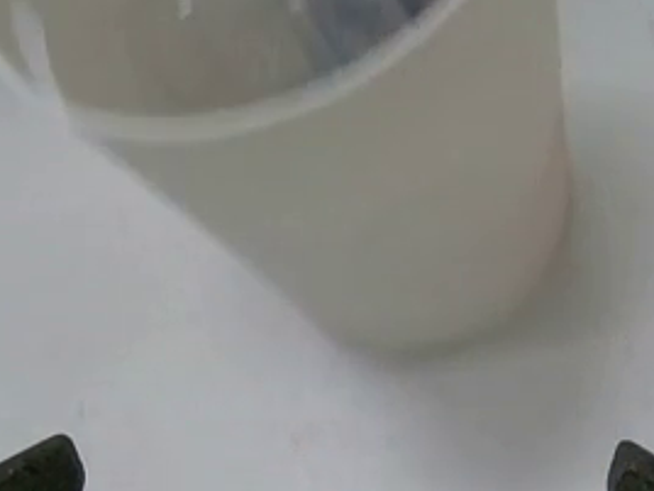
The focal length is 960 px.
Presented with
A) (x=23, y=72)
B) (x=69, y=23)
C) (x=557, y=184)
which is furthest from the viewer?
(x=557, y=184)

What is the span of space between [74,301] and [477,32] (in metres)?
0.35

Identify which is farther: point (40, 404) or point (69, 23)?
point (40, 404)

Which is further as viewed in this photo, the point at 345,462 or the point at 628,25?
the point at 628,25

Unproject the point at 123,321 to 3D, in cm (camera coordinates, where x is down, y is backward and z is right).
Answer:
(4.4, -54.7, -11.5)

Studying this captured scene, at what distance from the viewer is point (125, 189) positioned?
0.58 metres

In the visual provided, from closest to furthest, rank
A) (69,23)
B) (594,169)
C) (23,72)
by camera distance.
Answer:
(23,72)
(69,23)
(594,169)

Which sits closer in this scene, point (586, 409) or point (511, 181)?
point (511, 181)

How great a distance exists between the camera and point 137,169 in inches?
12.30

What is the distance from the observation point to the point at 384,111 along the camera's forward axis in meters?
0.28

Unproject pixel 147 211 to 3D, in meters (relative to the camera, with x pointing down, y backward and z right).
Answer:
(-0.019, -0.573, -0.104)

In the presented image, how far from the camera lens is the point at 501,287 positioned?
447 mm

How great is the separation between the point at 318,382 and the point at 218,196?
0.664 feet

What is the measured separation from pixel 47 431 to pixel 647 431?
323 mm

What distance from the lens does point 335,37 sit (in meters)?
0.44

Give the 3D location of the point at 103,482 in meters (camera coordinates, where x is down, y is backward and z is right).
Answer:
(0.127, -0.509, -0.120)

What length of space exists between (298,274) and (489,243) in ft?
0.26

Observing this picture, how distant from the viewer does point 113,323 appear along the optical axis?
549 mm

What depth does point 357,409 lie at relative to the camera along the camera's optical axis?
48.1 cm

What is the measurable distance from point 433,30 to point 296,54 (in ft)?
0.57

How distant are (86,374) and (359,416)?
0.539ft

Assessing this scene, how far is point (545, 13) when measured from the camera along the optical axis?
32.8 centimetres

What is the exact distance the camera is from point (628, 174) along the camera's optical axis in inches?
19.12
